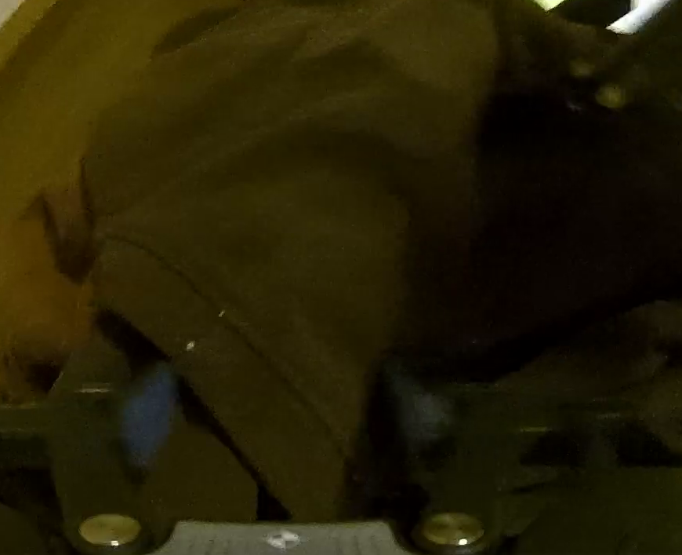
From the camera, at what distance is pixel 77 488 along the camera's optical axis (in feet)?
0.23

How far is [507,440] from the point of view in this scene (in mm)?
84

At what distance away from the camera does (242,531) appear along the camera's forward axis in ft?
0.21

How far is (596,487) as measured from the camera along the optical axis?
0.07 meters

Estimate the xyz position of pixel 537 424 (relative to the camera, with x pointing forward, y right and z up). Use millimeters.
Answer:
(89, 31, -23)

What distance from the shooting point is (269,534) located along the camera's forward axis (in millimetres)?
64

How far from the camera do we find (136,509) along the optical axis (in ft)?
0.22

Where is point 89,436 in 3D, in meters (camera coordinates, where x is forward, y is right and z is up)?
(0.082, -0.037, -0.025)

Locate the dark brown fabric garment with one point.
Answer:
[334, 158]

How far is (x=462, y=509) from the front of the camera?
0.07 metres

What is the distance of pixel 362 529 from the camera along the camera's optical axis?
0.217ft

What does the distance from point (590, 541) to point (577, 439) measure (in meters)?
0.03
